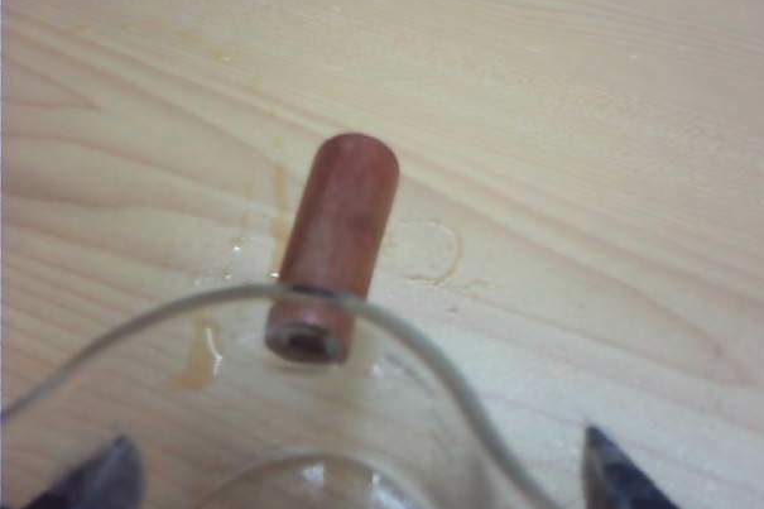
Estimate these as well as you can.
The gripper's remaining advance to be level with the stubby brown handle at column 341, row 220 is 1.0 inches.
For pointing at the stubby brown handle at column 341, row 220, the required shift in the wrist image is up.
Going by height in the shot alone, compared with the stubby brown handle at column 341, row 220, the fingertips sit lower.
